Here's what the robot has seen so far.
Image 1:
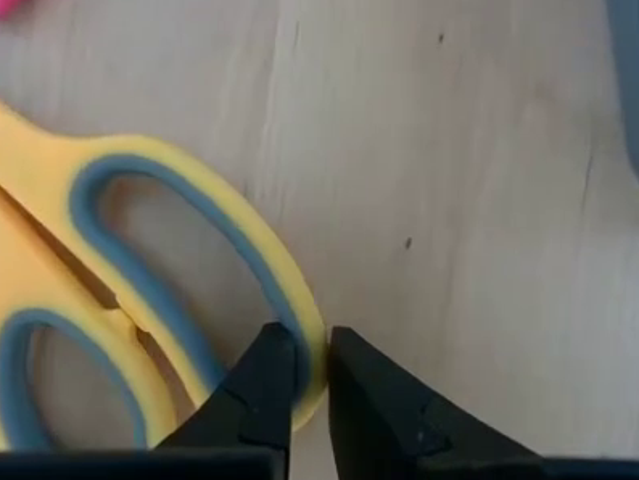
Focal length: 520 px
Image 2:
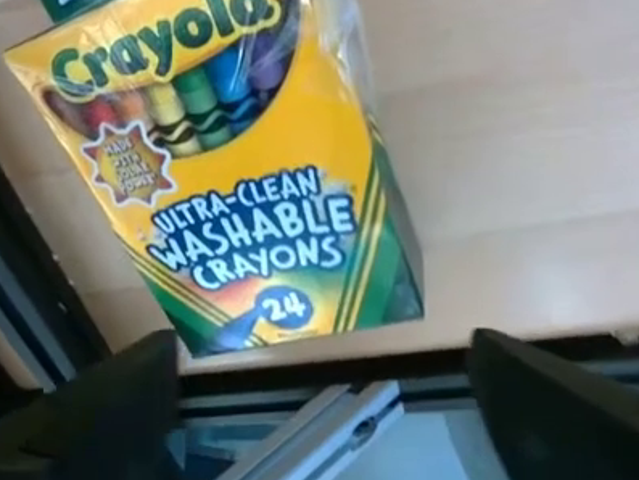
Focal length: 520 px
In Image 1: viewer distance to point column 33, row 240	10 centimeters
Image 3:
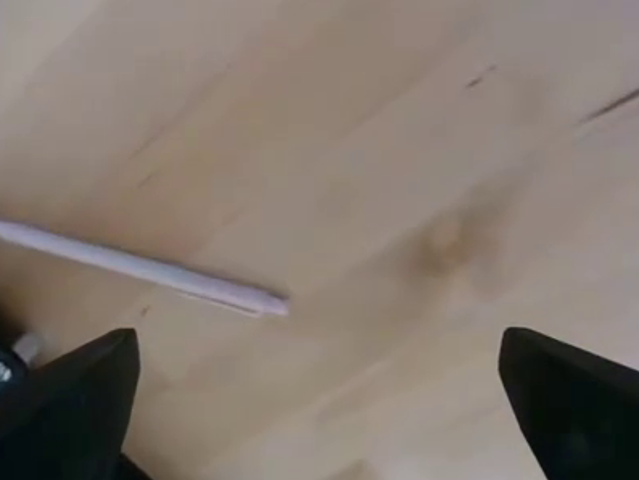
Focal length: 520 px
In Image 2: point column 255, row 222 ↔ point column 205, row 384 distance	11 centimeters
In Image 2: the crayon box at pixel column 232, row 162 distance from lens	12 centimeters
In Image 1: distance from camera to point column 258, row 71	12 centimeters
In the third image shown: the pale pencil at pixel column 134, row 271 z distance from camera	23 centimeters
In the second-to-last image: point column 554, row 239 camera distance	17 centimeters
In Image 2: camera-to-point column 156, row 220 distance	13 centimeters
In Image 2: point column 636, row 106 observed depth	14 centimeters
